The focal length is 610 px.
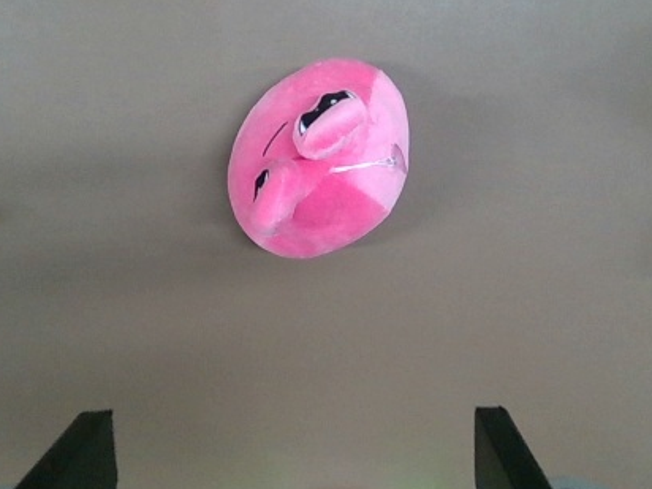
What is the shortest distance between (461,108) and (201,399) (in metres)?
0.431

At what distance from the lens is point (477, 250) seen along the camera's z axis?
2.147 ft

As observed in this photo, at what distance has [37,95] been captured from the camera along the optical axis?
1.996ft

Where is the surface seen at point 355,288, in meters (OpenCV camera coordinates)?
(0.032, 0.047, 0.669)

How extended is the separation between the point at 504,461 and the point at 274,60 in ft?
1.733

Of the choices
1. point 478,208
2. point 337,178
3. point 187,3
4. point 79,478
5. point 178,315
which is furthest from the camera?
point 178,315

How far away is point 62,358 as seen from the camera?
699 mm

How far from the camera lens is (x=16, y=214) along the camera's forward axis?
25.48 inches

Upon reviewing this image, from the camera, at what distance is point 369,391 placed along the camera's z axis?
70.7cm

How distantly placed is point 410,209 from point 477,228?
74 mm

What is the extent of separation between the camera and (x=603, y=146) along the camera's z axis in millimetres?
617

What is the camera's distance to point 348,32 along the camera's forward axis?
0.586 metres

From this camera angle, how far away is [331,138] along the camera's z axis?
1.462 feet

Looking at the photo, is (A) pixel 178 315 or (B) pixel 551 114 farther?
(A) pixel 178 315

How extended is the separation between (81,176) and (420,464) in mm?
500

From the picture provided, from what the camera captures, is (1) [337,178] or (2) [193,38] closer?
(1) [337,178]

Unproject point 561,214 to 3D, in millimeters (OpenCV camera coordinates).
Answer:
(248, -32, 641)

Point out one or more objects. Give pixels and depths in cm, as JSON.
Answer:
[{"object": "pink toy", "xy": [318, 157], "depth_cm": 45.7}]
